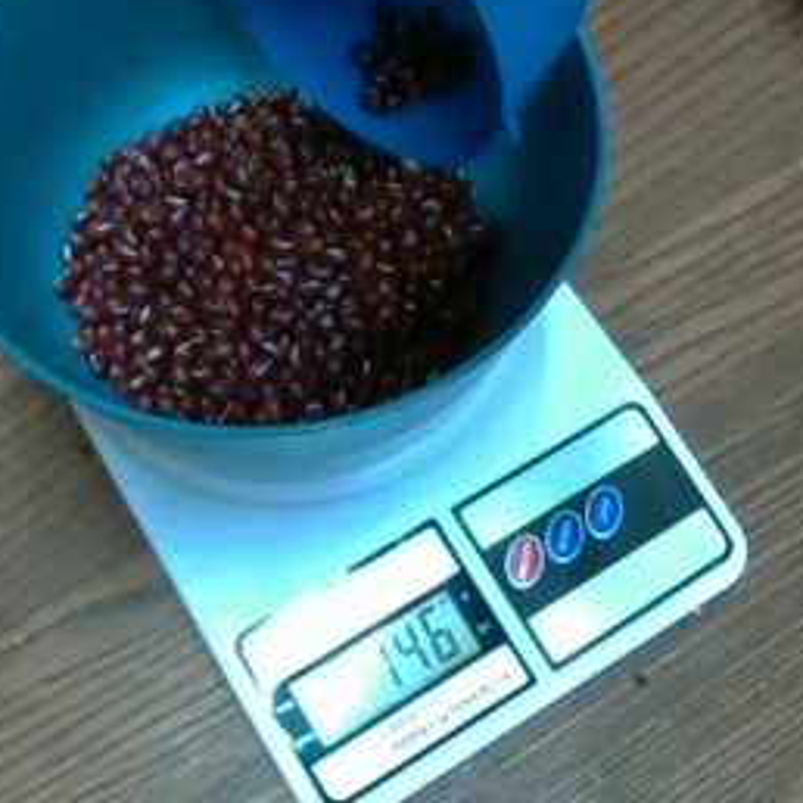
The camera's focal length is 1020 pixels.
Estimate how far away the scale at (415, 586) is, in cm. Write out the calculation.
Real size ≈ 15.2 cm
Edges: (199, 630), (633, 373)
Size in pixels = √((633 - 199)² + (630 - 373)²) = 504 px
Depth = focal length · real size / size in pixels = 1020 · 15.2 / 504 = 30.8 cm
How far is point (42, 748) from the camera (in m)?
0.293
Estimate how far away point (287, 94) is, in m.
0.310
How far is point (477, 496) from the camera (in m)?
0.301
